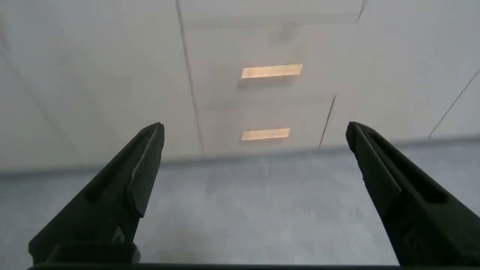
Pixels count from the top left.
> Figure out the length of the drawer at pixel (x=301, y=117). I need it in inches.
Maybe 16.3 inches.
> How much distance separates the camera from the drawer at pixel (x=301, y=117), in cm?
Around 80.2 centimetres.
